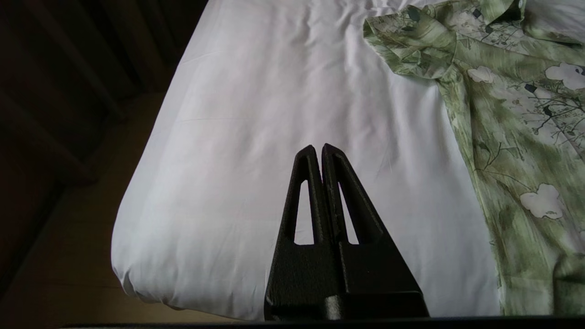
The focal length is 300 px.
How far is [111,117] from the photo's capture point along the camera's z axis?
1239 millimetres

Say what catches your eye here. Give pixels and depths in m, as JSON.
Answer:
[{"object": "shirt", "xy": [512, 114], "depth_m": 0.395}]

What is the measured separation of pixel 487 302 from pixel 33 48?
4.079 ft

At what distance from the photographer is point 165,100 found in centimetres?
41.1

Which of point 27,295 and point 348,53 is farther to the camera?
point 27,295

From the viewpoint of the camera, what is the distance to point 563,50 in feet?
1.510

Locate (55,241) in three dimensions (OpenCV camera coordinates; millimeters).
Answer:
(-825, 251, 1019)

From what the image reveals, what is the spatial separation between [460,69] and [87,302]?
113.5 centimetres

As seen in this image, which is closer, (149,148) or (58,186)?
(149,148)

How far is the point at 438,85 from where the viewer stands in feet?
1.434

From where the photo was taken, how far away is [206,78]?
0.446m

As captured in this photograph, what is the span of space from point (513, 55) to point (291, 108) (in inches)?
14.33

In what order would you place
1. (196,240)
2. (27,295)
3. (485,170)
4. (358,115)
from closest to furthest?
(196,240) → (485,170) → (358,115) → (27,295)

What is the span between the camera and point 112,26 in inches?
47.44

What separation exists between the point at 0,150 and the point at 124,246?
0.907 metres

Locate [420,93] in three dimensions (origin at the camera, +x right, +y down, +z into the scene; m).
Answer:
(0.191, -0.112, 0.432)

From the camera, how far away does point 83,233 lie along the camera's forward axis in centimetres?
103.0

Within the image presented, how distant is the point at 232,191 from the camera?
0.333 metres
